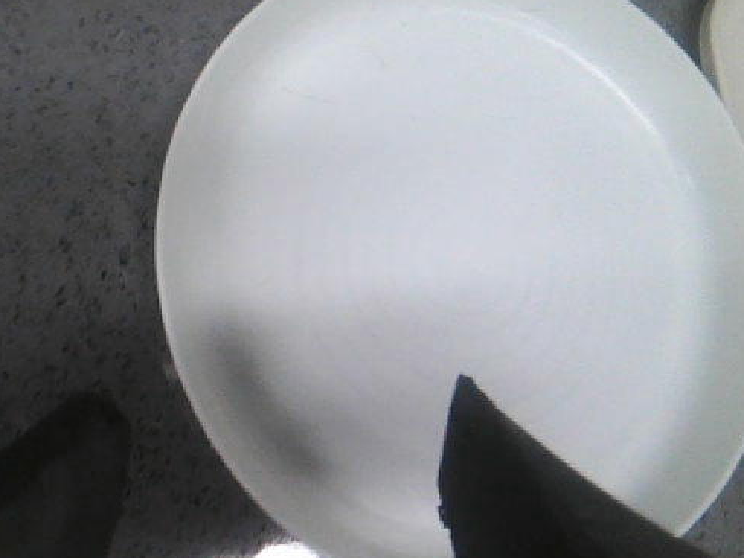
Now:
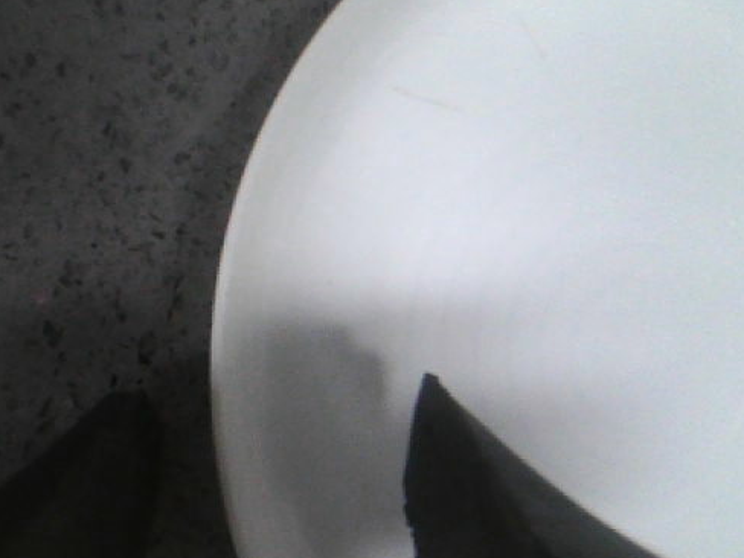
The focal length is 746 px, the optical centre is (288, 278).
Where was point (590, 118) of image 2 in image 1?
[423, 104]
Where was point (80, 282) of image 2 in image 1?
[81, 215]
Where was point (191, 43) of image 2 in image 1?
[149, 68]
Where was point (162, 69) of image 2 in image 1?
[131, 85]
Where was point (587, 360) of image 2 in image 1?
[433, 265]
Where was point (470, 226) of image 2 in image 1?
[341, 176]
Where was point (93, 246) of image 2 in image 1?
[90, 192]
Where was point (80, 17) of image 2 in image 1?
[79, 56]
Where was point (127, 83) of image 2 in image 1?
[109, 94]
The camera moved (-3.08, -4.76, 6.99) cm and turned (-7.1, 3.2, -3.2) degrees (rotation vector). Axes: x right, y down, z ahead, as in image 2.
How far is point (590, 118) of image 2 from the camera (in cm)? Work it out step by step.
In image 1: (423, 104)
Lens distortion: small
Corrected for the turn = (423, 104) rotated by (7.1, -3.2, 3.2) degrees = (397, 12)
Shift in x = 397 - 590 = -193 px
Pixels from centre = 397 - 288 = 109 px
Depth = (focal length * move right - pixels from centre * move ahead) / shift = (746 * (-3.08) - 109 * 6.99) / (-193) = (-2297.68 - 761.91) / (-193) = -3059.59 / (-193) = 15.9 cm
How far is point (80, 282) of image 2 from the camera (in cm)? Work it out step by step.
In image 1: (81, 215)
Lens distortion: small
Corrected for the turn = (81, 215) rotated by (7.1, -3.2, 3.2) degrees = (37, 105)
Shift in y = 105 - 282 = -177 px
Pixels from centre = 105 - 278 = -173 px
Depth = (focal length * move down - pixels from centre * move ahead) / shift = (746 * (-4.76) - (-173) * 6.99) / (-177) = (-3550.96 - (-1209.27)) / (-177) = -2341.69 / (-177) = 13.2 cm
